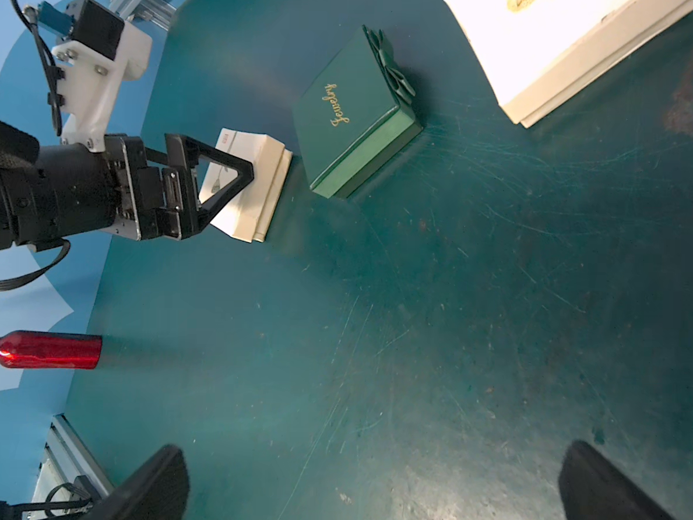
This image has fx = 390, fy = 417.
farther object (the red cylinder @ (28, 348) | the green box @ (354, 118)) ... the red cylinder
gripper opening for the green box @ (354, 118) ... 3.4 in
